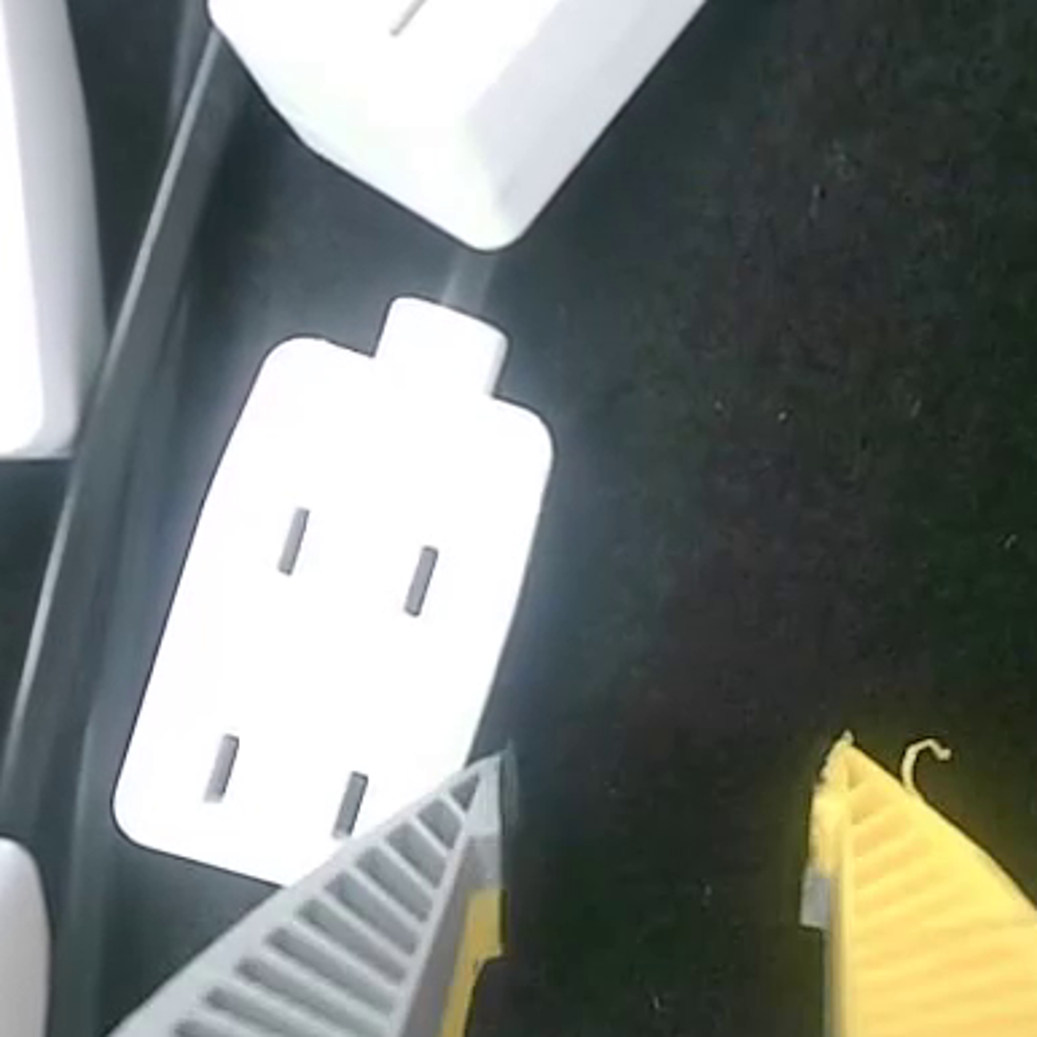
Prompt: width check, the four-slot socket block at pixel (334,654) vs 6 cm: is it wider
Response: No.

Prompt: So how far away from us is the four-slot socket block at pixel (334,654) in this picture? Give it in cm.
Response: 10.9 cm.

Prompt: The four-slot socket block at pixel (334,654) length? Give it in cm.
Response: 5.5 cm.

